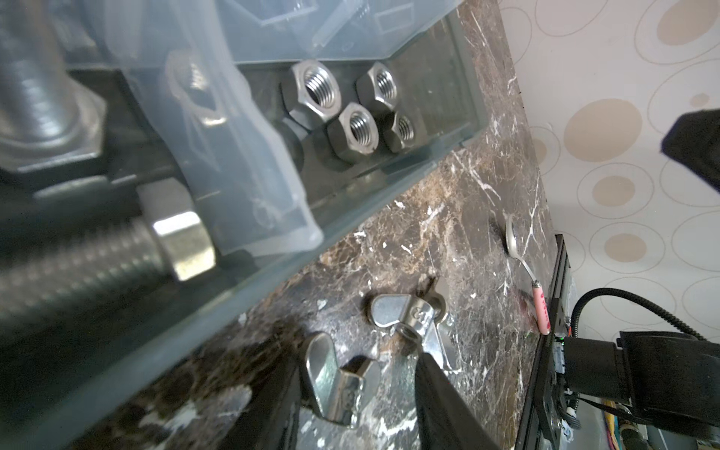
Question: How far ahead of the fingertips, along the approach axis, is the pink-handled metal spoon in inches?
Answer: 6.8 inches

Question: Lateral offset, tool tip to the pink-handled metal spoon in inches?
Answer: right: 8.8 inches

